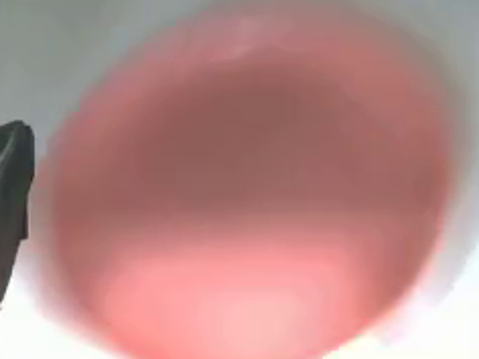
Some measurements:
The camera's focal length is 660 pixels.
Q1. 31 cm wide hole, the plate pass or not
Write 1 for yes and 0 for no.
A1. 1

